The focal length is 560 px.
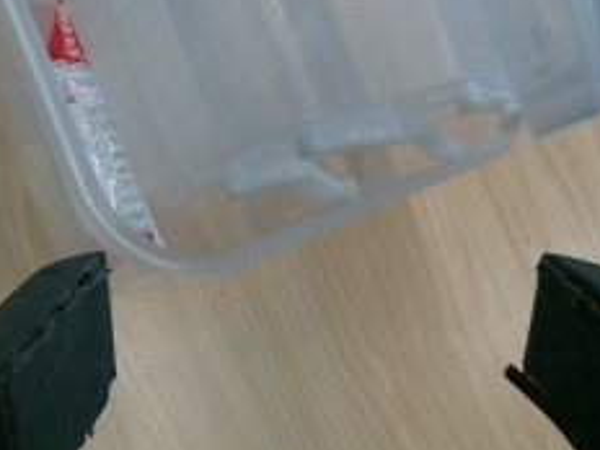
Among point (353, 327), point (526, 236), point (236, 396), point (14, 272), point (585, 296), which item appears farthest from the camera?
point (526, 236)

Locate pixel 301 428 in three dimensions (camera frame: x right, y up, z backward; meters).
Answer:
(0.000, -0.098, -0.268)

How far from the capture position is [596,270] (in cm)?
8.7

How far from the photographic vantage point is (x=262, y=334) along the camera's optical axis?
268 millimetres

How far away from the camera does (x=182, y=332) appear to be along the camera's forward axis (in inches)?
9.74

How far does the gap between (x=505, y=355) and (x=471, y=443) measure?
6.1cm

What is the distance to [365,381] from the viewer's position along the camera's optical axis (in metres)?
0.29

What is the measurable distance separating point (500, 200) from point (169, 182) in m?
0.23

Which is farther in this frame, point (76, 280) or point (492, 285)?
point (492, 285)

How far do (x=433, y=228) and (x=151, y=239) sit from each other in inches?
7.00

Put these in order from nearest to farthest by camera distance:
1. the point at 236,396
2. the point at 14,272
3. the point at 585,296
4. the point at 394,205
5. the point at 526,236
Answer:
the point at 585,296 → the point at 14,272 → the point at 236,396 → the point at 394,205 → the point at 526,236

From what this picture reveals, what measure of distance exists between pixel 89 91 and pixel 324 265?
142 millimetres

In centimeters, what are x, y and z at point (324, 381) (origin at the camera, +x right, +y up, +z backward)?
(1.2, -7.9, -28.1)

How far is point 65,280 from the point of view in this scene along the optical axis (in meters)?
0.08

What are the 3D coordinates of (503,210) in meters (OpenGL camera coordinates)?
(0.134, 0.009, -0.382)

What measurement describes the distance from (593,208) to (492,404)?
189mm

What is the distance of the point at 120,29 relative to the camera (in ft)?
0.77

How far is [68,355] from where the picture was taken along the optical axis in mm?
76

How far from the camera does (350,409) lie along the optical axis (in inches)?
11.20

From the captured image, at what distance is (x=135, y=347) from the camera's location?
9.25 inches

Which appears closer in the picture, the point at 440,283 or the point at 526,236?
the point at 440,283

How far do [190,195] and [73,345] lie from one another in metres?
0.18
